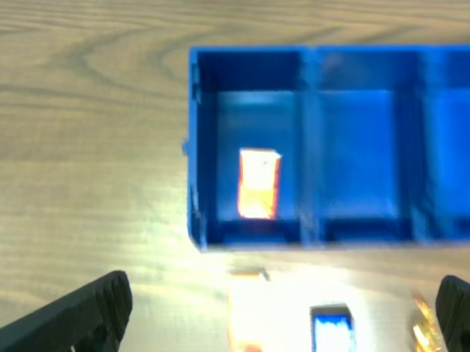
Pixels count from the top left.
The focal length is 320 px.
If the gripper moves 0.5 m in the direction it points, is it still short of the blue tray at (408, 130), or not? Reply YES or NO. NO
Which way should I jog the tool to line it up with the blue tray at (408, 130), left or right? Right
